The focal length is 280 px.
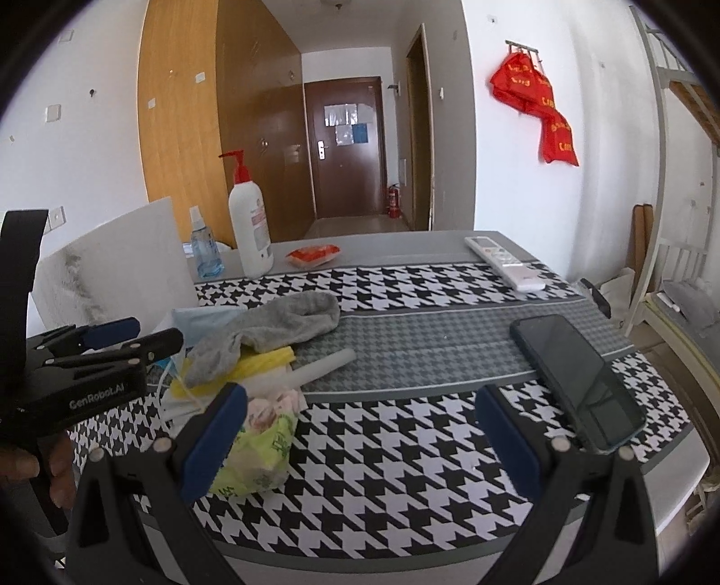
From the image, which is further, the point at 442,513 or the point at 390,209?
the point at 390,209

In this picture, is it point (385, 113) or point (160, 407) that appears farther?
point (385, 113)

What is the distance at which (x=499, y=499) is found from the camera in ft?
0.388

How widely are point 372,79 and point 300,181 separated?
5.949ft

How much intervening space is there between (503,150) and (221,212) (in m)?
1.503

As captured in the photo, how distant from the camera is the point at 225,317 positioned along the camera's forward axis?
0.870 feet

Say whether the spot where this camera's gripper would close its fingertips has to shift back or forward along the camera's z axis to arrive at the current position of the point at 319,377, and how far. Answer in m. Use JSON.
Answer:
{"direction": "forward", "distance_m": 0.086}

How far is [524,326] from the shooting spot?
23.6 centimetres

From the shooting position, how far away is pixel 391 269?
394 millimetres

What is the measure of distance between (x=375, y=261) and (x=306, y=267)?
0.351 ft

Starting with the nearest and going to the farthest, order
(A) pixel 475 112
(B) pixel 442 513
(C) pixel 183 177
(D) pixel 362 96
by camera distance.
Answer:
(B) pixel 442 513 → (A) pixel 475 112 → (C) pixel 183 177 → (D) pixel 362 96

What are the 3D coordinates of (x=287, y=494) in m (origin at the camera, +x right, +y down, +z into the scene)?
(-0.044, 0.114, 0.135)

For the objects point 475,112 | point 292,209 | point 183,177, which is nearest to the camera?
point 475,112

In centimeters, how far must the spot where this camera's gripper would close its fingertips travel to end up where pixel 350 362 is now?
10.9

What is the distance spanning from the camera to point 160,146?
3.495ft

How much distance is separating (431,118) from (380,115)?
6.166ft

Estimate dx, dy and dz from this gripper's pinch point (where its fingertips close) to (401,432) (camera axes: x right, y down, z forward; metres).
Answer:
(0.027, 0.049, 0.043)

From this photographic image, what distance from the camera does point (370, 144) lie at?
128.71 inches

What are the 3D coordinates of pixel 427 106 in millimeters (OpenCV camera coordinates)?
(636, -1903, 2064)

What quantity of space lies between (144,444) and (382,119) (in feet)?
12.967

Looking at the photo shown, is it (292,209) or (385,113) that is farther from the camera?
(385,113)

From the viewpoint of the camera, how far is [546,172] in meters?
1.075

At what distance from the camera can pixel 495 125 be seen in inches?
38.76

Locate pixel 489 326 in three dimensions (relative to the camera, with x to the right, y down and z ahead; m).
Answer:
(0.133, 0.021, 0.263)

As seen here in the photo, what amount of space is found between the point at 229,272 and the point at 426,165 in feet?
8.306

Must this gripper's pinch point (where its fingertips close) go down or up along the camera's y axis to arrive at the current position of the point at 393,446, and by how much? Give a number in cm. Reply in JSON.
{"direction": "down", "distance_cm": 5.5}

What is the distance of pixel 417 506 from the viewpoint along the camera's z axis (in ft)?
0.411
